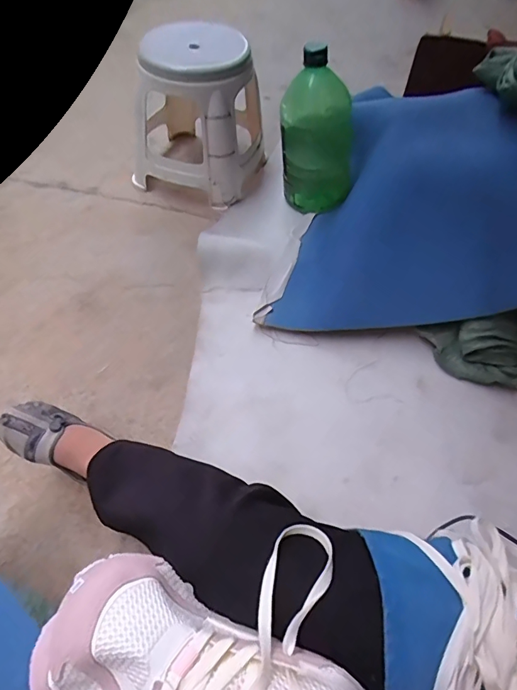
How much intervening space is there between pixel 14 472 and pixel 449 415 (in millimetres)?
753

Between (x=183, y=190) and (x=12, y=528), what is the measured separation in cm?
86.2

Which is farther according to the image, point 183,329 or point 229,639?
point 183,329

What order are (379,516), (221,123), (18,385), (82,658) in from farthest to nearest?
(221,123)
(18,385)
(379,516)
(82,658)

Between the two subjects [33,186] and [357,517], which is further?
[33,186]

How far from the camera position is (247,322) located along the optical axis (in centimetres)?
92.2

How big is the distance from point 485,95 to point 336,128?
341 mm

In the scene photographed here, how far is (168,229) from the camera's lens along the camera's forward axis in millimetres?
1135

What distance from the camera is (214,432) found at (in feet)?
2.599

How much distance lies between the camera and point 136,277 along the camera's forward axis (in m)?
1.025

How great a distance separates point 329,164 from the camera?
3.557ft

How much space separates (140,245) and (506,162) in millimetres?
875

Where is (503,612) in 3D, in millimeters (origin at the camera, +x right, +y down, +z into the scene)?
(166, 181, 304)

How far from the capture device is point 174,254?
3.525 ft

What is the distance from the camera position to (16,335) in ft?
2.956

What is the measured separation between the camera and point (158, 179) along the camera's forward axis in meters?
1.186

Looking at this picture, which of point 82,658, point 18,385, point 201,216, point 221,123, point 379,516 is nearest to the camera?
point 82,658

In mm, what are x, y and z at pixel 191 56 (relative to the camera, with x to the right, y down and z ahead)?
(-153, -659, 1026)

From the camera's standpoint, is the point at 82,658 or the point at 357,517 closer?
the point at 82,658

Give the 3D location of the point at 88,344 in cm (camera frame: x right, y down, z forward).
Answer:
(-33.7, -0.2, 89.0)

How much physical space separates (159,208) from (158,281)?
0.270 metres

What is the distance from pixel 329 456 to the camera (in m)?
0.778

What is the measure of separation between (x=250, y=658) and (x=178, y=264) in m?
0.874
